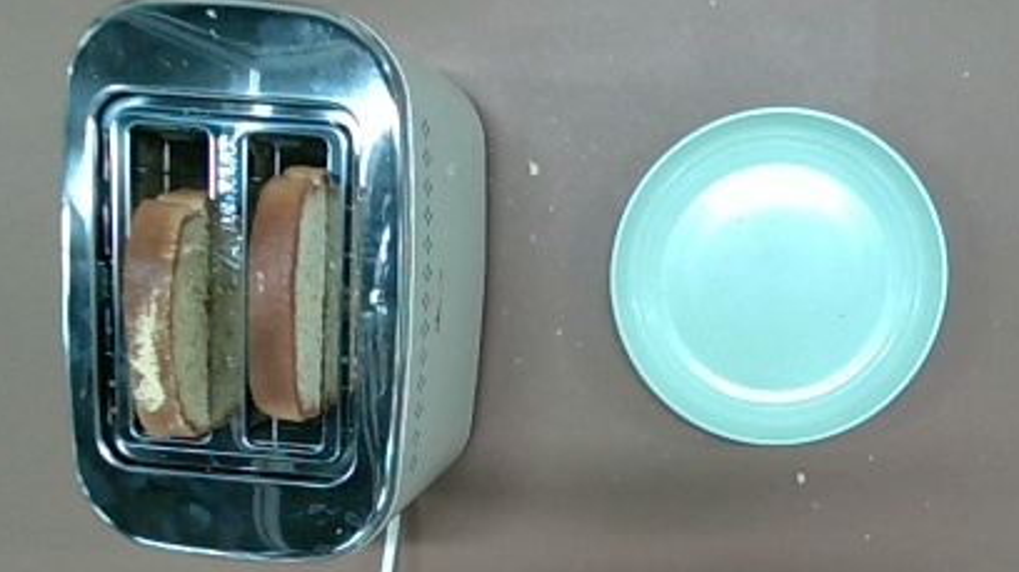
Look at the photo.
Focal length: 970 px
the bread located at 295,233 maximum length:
10.3 cm
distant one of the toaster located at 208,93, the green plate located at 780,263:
the green plate
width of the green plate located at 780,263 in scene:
19.7 cm
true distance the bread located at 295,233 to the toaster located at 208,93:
8.6 cm
